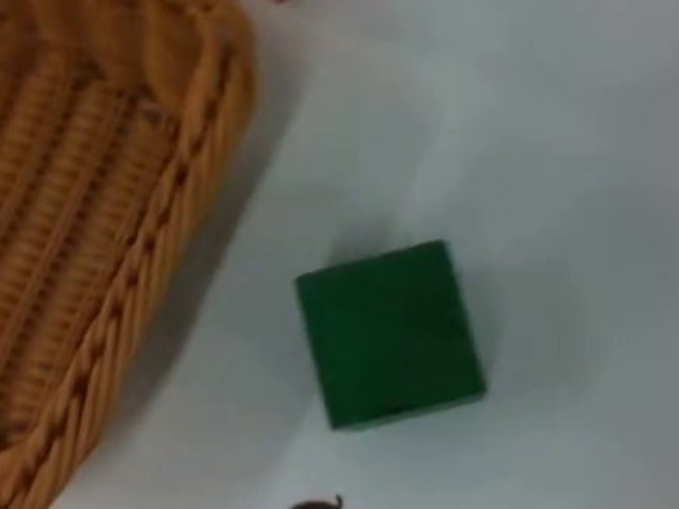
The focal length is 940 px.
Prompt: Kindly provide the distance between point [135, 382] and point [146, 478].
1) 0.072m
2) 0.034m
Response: 2)

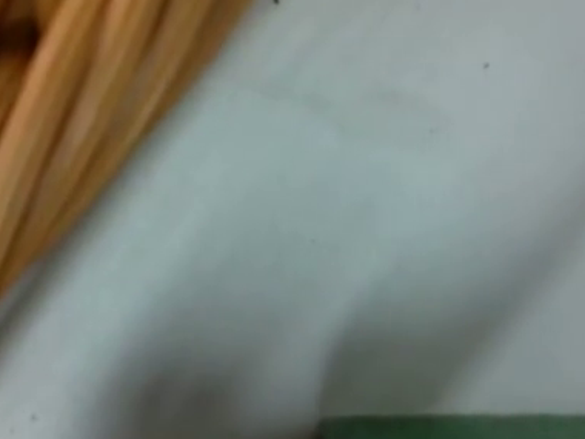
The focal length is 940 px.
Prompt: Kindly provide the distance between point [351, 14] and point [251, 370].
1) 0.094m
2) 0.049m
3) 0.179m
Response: 2)

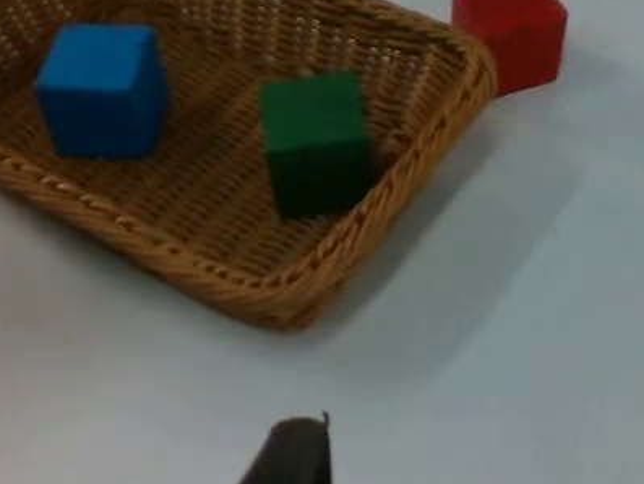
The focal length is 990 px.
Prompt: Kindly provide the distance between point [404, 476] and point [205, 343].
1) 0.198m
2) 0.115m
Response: 2)

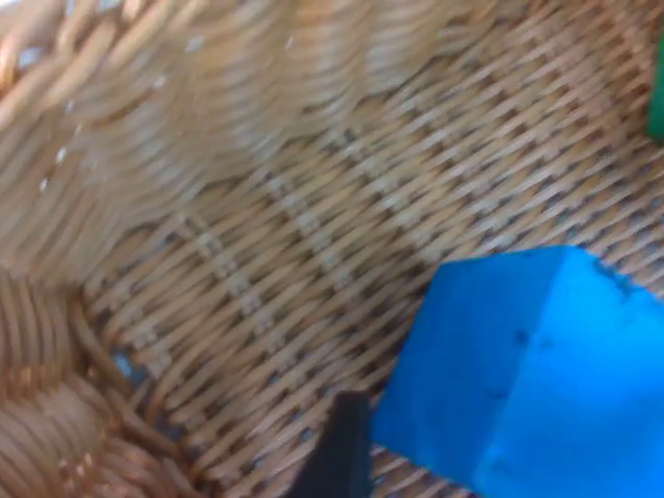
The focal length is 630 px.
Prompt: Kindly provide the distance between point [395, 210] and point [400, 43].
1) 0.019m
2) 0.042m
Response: 2)

